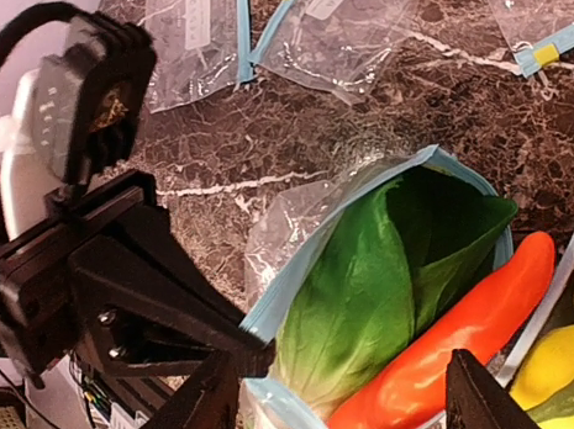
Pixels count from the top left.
Prompt: How far are you from the red-orange tapered vegetable at (x=405, y=396)? Measure from the fingertips.
Options: 12.7 in | 2.8 in | 6.0 in
Response: 2.8 in

Prompt: How far are you from the light-blue zipper at (x=531, y=58)? Measure from the fingertips.
Options: 8.5 in | 26.5 in | 46.9 in | 15.0 in
Response: 8.5 in

